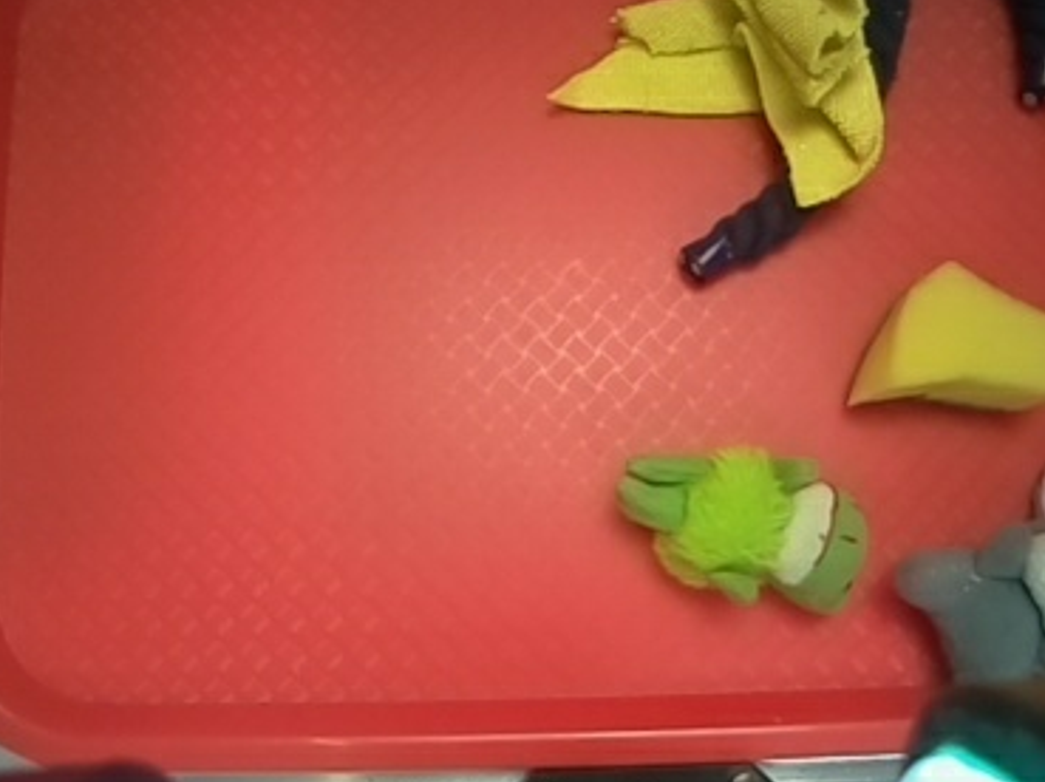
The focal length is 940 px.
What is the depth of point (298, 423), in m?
0.296
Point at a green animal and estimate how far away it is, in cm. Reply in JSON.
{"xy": [746, 525], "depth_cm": 27.1}
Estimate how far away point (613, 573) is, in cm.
29.4
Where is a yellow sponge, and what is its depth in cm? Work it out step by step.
Pixel: (969, 341)
Endpoints: (963, 407), (968, 269)
Span in the image = √((968 − 963)² + (407 − 269)²) = 138 px
Actual span ≈ 4.2 cm
Distance = focal length × actual span ÷ span in the image = 940 × 4.2 ÷ 138 = 28.6 cm
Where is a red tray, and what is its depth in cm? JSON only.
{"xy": [276, 313], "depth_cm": 30.0}
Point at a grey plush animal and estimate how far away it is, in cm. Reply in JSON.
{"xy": [1023, 587], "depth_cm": 27.3}
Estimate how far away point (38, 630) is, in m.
0.288
